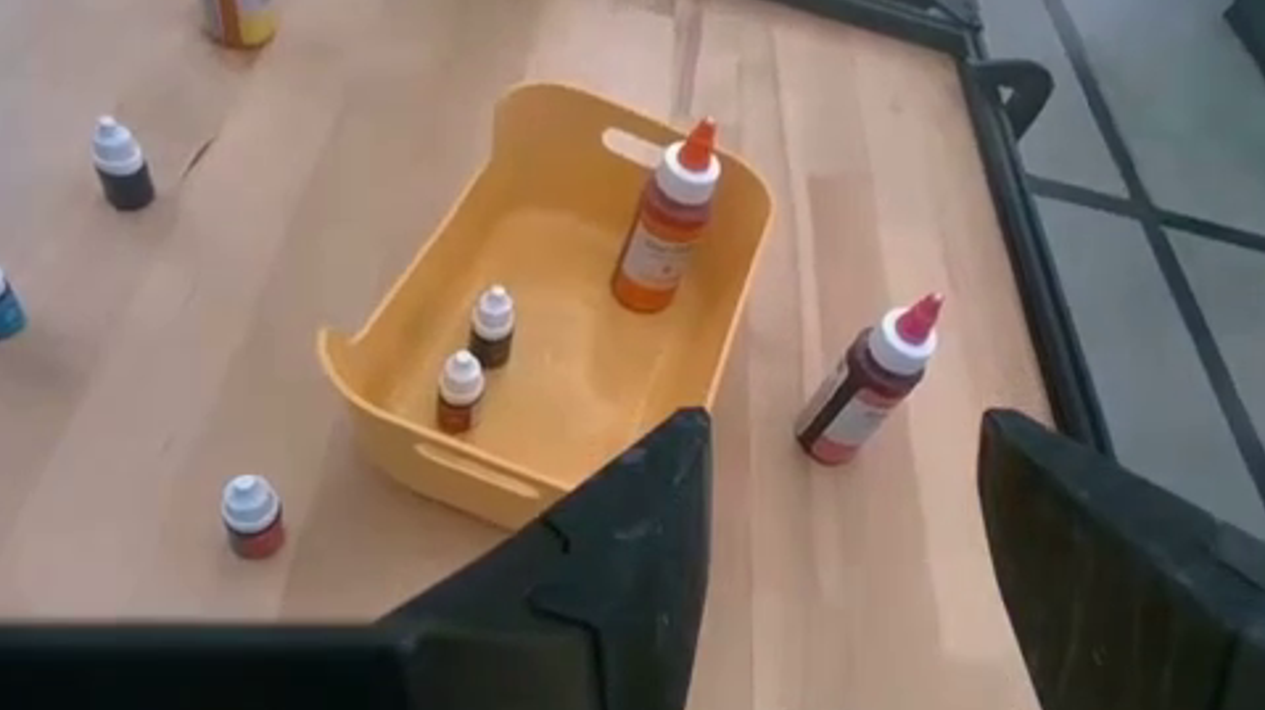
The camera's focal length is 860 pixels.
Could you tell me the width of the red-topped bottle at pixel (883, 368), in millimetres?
33 mm
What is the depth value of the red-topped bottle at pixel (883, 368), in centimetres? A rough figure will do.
39 cm
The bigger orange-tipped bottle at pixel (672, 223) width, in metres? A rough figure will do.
0.03 m
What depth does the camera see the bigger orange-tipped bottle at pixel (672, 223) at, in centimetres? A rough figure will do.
40 cm
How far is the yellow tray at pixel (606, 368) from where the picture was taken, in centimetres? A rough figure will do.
42 cm
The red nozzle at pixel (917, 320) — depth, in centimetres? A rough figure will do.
37 cm
